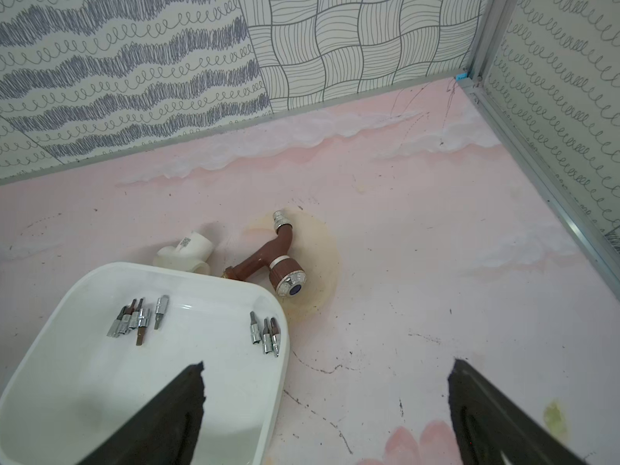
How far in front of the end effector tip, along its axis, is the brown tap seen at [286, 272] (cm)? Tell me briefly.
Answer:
17.1cm.
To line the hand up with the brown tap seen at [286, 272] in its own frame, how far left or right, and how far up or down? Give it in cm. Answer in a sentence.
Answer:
The alignment correction needed for the brown tap seen at [286, 272] in the gripper frame is 4.2cm left and 8.0cm down.
